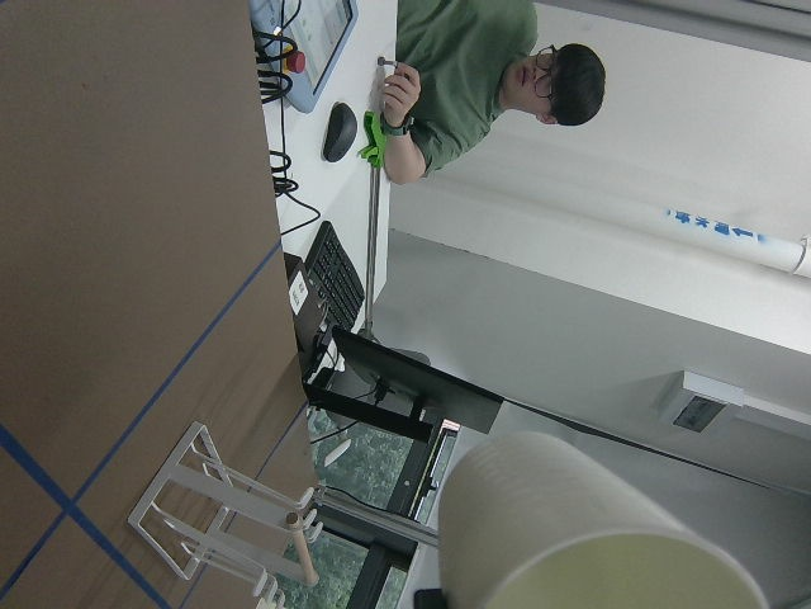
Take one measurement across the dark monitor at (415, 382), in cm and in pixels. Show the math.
Real size ≈ 31.6 cm
Endpoints: (338, 349), (494, 416)
Size in pixels = √((494 − 338)² + (416 − 349)²) = 170 px
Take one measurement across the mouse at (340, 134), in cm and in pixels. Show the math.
Real size ≈ 10.5 cm
Endpoints: (335, 161), (346, 104)
Size in pixels = √((346 − 335)² + (161 − 104)²) = 58 px
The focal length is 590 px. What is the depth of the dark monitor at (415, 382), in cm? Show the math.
Depth = focal length × real size / size in pixels = 590 × 31.6 / 170 = 109.7 cm
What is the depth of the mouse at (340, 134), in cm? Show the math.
Depth = focal length × real size / size in pixels = 590 × 10.5 / 58 = 106.8 cm
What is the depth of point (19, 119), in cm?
37.1
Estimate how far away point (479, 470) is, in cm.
19.4
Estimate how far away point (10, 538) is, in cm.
47.6
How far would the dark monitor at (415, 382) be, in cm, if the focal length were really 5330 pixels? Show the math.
Depth = focal length × real size / size in pixels = 5330 × 31.6 / 170 = 990.8 cm
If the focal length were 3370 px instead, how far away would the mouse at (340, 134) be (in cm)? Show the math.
Depth = focal length × real size / size in pixels = 3370 × 10.5 / 58 = 610.1 cm
